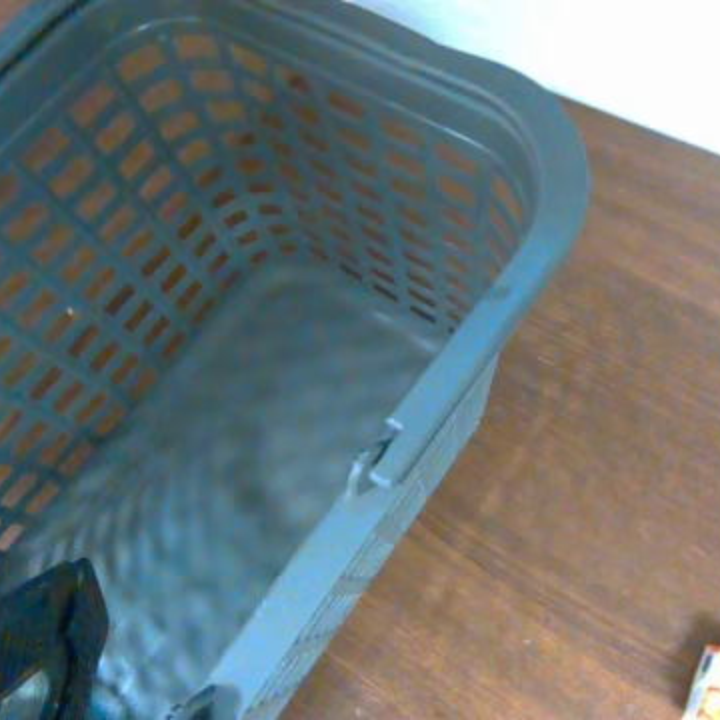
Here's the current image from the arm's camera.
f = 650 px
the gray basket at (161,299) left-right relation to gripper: left
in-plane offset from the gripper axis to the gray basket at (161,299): left by 19.6 cm, then down by 9.6 cm
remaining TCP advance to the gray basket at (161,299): 37.7 cm
